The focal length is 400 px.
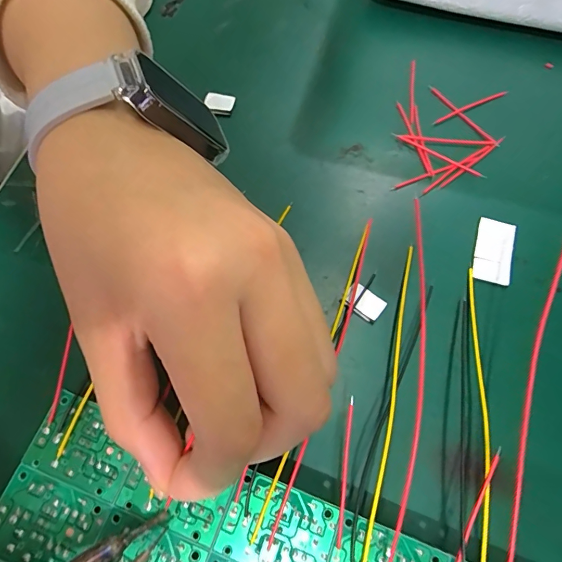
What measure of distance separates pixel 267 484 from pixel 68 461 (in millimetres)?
67

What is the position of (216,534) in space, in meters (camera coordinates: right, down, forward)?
(-0.021, 0.080, 0.126)

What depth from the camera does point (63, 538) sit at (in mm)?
126

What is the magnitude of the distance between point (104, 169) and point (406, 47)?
194 millimetres

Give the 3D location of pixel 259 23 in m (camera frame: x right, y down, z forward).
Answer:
(-0.012, -0.150, 0.231)

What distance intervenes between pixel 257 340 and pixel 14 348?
12.2 centimetres

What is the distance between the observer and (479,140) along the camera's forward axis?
196 millimetres

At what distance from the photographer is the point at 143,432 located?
11.6cm

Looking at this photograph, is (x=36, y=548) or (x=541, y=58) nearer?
(x=36, y=548)

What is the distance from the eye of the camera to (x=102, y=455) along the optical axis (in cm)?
13.4

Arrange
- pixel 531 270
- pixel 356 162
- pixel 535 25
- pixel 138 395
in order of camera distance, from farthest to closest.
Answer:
1. pixel 535 25
2. pixel 356 162
3. pixel 531 270
4. pixel 138 395

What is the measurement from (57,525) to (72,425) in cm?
3.0

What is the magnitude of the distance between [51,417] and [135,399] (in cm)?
4.5

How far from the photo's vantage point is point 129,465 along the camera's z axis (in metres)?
0.133

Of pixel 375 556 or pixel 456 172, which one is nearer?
pixel 375 556

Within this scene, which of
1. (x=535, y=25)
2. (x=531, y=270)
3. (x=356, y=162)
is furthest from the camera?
(x=535, y=25)

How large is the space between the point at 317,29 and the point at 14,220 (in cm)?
18.9

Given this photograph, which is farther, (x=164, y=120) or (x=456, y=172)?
(x=456, y=172)

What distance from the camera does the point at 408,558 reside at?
0.123 metres

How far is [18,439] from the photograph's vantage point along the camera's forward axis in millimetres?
147

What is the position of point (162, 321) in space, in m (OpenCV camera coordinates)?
(-0.026, 0.009, 0.089)

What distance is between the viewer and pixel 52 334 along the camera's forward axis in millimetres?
163

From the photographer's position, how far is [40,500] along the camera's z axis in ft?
0.425
